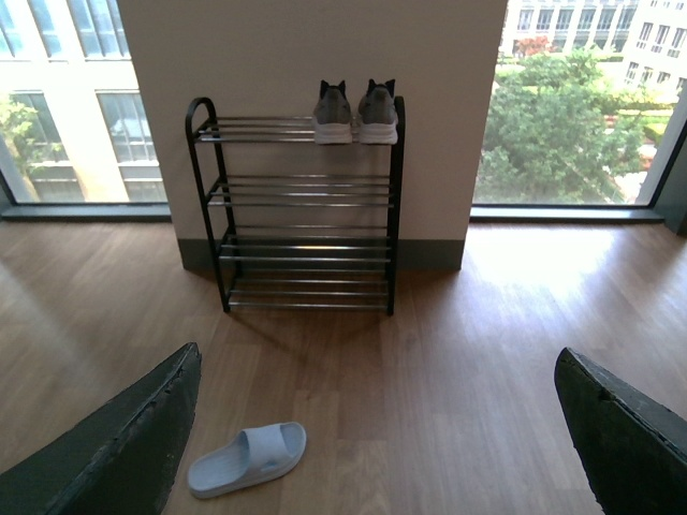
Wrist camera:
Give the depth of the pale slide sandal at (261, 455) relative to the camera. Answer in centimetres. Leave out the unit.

78

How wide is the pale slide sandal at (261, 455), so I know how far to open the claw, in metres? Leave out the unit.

0.10

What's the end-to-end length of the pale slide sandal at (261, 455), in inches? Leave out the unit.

9

